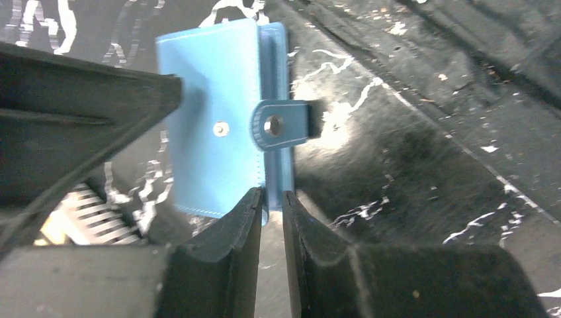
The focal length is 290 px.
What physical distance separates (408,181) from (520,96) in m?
0.062

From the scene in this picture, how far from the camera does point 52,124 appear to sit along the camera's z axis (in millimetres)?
112

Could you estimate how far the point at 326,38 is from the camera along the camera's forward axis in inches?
5.69

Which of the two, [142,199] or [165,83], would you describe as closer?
[165,83]

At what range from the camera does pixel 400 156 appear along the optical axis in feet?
0.458

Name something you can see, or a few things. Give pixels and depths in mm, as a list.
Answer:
- stud (221, 129): 153 mm

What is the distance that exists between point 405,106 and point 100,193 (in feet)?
0.787

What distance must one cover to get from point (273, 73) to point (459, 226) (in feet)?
0.388

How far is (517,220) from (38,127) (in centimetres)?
20.3

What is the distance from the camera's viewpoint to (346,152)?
0.150m

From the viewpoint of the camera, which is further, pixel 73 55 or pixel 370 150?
pixel 73 55

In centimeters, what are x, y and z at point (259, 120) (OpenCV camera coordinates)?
(-0.6, -1.7, 11.7)

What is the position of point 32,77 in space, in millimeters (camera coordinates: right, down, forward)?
(-93, -32, 108)

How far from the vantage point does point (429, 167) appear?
0.135 m

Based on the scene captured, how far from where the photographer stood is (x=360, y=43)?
14.8cm

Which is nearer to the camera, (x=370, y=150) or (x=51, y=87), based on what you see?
(x=51, y=87)

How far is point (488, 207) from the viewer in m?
0.128

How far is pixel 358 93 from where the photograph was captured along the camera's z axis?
142 mm
